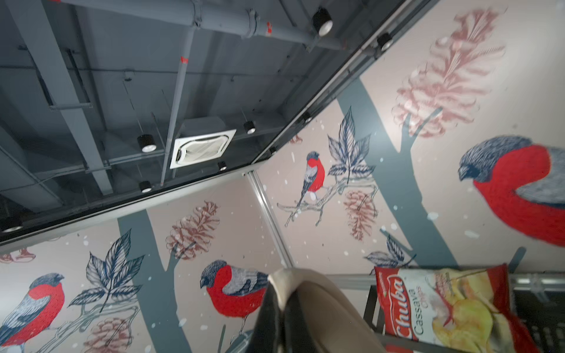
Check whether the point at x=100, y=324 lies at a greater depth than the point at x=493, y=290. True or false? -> true
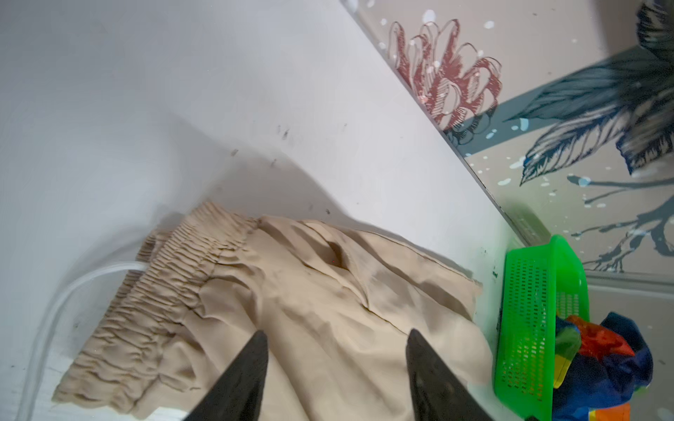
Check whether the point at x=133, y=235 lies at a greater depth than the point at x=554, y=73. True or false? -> false
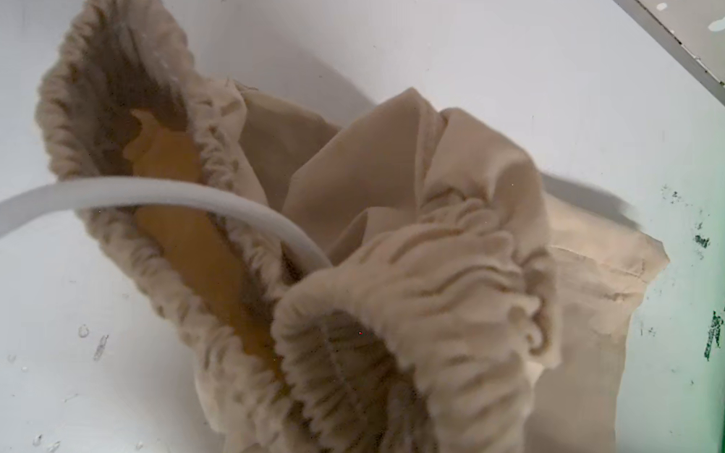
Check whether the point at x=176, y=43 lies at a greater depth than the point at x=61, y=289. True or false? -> false
